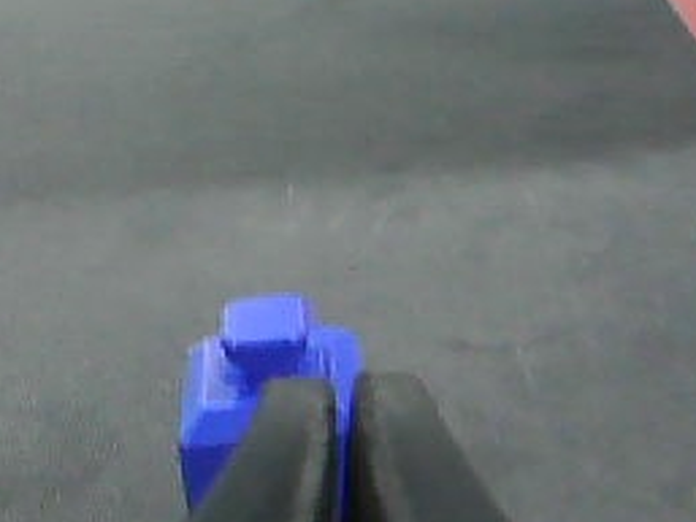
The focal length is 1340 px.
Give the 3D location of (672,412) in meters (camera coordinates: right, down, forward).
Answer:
(0.106, 0.049, 0.445)

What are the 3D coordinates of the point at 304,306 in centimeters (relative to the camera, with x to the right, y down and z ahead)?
(-1.1, 1.2, 34.5)

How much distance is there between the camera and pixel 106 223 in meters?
0.612

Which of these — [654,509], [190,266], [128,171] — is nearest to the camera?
[654,509]

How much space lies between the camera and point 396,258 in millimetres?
560

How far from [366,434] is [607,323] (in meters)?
0.397

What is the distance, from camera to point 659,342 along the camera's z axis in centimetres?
48.5

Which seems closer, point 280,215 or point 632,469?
point 632,469

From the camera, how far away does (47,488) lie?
1.427 feet

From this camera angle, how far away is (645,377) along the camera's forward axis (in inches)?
18.28

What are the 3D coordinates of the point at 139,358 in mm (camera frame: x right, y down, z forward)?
(-77, 36, 503)

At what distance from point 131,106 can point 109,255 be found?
18.5cm

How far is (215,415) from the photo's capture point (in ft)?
1.088

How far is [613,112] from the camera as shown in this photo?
686mm

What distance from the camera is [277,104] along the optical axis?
2.410ft

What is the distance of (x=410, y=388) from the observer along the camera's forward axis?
0.127 m

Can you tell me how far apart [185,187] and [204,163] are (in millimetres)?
29

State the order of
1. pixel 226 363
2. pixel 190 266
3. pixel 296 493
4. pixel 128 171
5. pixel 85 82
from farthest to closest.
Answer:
pixel 85 82
pixel 128 171
pixel 190 266
pixel 226 363
pixel 296 493

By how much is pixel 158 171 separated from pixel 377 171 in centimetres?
11.0

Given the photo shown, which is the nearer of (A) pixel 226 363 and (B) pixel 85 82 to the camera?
(A) pixel 226 363

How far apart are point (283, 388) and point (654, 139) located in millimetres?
551

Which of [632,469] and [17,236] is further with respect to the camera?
[17,236]

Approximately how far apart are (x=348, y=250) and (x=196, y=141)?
15.7 cm
